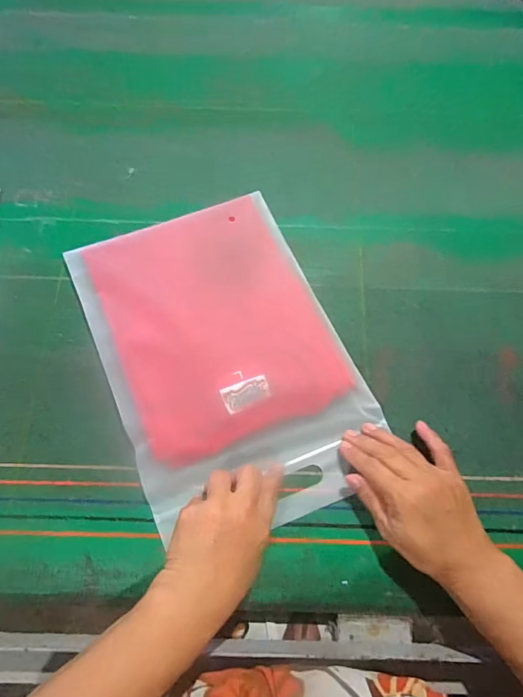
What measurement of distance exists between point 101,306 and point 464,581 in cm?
42.6

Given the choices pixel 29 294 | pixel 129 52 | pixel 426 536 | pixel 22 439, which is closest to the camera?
pixel 426 536

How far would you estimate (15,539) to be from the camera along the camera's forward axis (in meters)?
0.368

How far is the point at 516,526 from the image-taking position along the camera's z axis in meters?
0.405

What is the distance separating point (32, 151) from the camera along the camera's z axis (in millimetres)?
550

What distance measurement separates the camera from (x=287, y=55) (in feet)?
2.611

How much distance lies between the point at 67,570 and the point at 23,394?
181mm

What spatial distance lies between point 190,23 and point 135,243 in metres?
0.530

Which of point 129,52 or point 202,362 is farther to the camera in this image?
point 129,52

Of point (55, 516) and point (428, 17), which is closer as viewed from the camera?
point (55, 516)

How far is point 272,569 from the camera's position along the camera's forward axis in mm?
389

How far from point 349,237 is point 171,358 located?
0.268m

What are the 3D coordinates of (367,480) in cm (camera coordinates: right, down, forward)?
(9.5, 12.1, 38.3)

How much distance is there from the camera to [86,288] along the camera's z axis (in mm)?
471

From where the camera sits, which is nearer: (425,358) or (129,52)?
(425,358)

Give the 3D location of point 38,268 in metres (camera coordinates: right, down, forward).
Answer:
(-0.258, -0.091, 0.485)

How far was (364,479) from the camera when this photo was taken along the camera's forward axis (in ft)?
1.266

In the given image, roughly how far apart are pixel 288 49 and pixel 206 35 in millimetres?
144

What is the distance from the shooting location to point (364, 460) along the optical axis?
392mm

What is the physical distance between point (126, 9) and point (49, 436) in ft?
2.469

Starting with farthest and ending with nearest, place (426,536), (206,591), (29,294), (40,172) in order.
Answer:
(40,172) > (29,294) > (426,536) > (206,591)

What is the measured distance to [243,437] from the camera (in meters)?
0.409

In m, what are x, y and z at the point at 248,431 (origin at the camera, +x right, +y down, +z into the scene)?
(-0.013, 0.083, 0.410)
